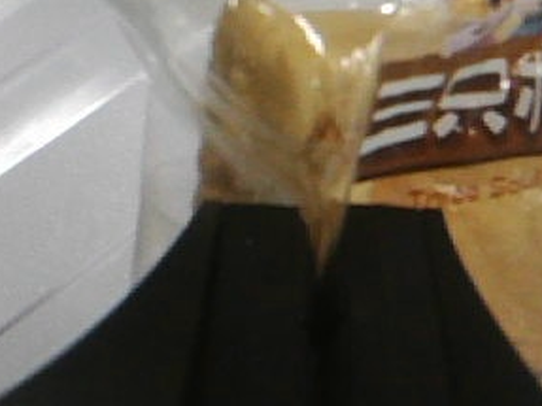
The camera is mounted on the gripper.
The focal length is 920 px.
The camera is separated from point (x=244, y=186) by fourteen centimetres.
Point (x=235, y=68) appears at a camera distance of fourteen centimetres.
The z-distance from the camera to point (x=508, y=274) is seventeen centimetres.
The image puts point (x=316, y=29) at a depth of thirteen centimetres.
Depth comparison of point (x=459, y=46) and point (x=467, y=327): the farther is point (x=459, y=46).
